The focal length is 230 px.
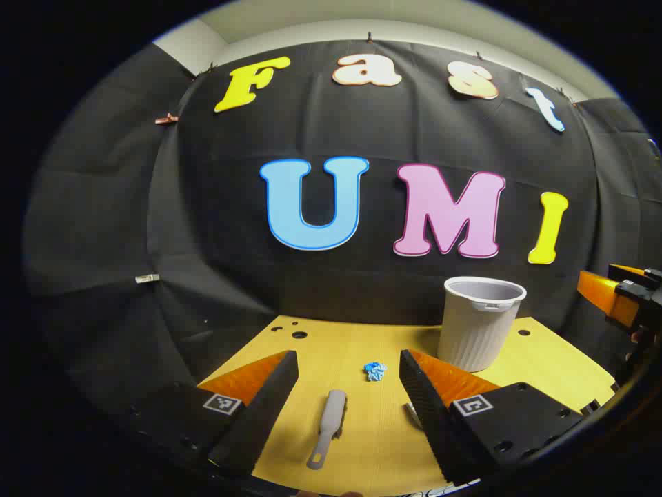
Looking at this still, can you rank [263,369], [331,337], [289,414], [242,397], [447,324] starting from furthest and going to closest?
[331,337] > [447,324] > [289,414] > [263,369] > [242,397]

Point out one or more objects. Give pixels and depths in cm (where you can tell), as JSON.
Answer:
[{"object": "grey ribbed garbage bin", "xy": [480, 322], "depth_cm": 36.3}, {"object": "yellow desktop", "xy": [351, 345], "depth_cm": 59.7}, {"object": "small grey broom", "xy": [327, 428]}]

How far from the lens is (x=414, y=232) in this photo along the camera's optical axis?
59.6 cm

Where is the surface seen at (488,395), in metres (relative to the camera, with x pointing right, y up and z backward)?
(0.067, -0.074, -0.056)

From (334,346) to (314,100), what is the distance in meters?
0.869

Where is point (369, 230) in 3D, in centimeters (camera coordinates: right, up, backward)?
(10.9, 6.0, -62.4)

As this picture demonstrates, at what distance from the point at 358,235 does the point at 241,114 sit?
654 millimetres

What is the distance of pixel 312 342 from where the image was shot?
0.616 m

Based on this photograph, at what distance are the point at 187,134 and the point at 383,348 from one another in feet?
3.780

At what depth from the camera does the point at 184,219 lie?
69.3 centimetres

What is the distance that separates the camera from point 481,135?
1.604 feet

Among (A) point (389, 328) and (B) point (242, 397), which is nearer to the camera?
(B) point (242, 397)

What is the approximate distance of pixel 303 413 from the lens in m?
0.317

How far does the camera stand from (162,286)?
1.943 ft

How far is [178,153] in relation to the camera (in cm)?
66.6

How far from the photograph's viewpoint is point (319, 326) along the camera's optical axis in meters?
0.717

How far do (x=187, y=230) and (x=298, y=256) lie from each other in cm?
45.1

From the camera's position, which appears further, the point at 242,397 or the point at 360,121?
the point at 360,121
